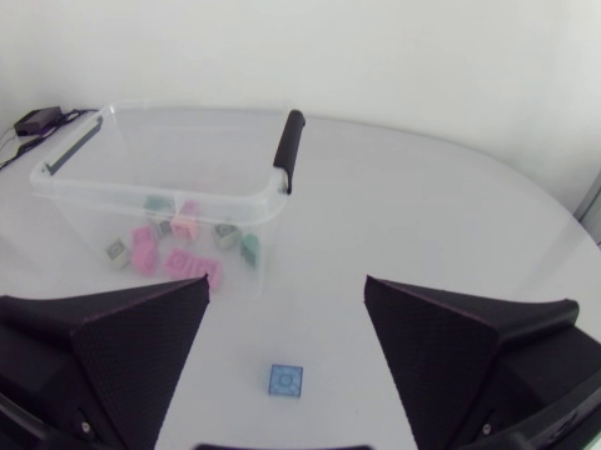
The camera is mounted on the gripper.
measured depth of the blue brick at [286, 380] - 249mm.
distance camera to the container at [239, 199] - 190mm.
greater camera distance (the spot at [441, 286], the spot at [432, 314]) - The spot at [441, 286].
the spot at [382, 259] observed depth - 381mm.
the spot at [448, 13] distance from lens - 422mm.
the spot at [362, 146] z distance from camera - 583mm.
